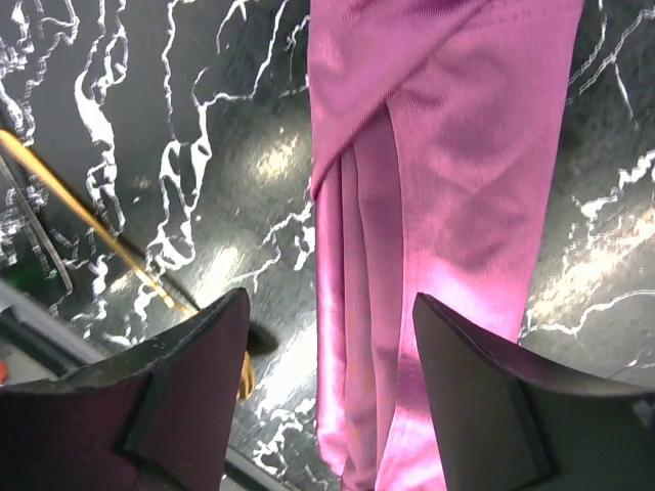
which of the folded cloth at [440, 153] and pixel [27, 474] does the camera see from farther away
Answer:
folded cloth at [440, 153]
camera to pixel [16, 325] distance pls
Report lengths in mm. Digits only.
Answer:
325
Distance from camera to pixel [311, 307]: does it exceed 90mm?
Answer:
Yes.
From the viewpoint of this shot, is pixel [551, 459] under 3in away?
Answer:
Yes.
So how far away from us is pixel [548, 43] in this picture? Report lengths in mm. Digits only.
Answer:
116
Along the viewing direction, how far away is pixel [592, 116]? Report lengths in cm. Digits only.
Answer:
13.5
